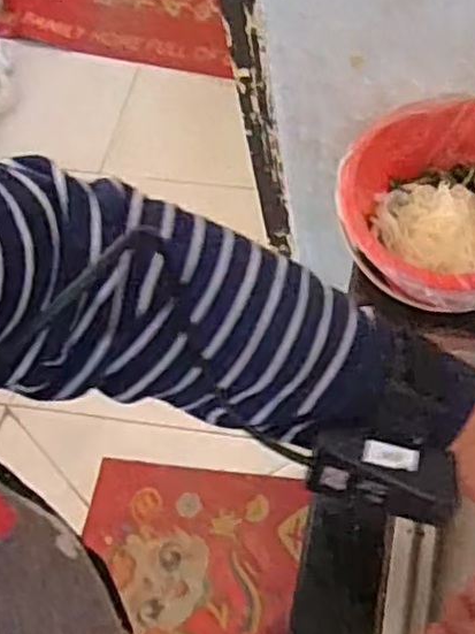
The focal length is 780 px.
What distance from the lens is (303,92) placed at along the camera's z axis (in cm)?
70.2

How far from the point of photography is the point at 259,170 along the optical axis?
0.859 m

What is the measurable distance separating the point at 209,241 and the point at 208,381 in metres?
0.066

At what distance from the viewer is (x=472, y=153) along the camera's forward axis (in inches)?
25.83

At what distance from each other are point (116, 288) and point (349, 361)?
0.116 m

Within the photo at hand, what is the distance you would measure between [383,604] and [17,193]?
0.406 m

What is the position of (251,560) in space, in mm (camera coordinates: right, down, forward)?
(27, 428, 1367)

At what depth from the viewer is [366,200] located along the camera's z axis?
64.2cm

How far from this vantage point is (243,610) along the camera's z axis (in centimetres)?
132.0

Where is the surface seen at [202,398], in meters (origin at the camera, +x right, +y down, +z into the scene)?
(-0.016, 0.040, 0.381)

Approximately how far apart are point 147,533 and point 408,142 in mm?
953

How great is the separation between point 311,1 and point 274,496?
94.4cm

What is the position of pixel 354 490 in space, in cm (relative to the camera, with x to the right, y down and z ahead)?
(5.5, 8.1, 36.0)

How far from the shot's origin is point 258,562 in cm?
136.6

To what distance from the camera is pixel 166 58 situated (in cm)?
203.4

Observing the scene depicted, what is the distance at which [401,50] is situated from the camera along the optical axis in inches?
24.84

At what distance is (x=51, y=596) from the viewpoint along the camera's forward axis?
0.260m

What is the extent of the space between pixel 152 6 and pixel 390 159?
5.375 feet
